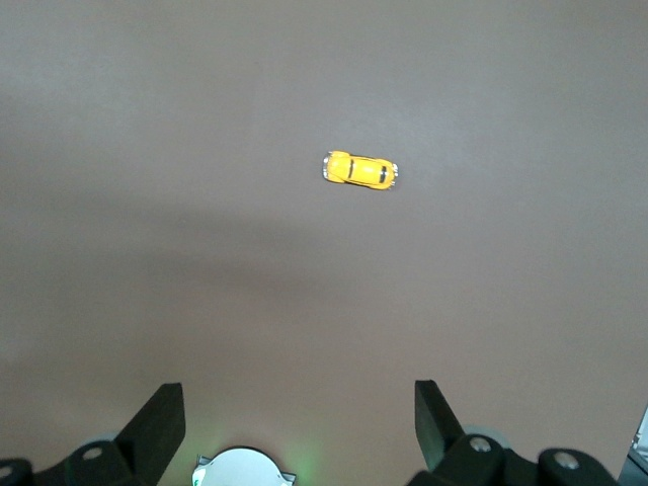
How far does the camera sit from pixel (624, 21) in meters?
0.571m
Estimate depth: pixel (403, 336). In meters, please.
0.676m
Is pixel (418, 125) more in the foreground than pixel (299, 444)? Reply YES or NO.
YES
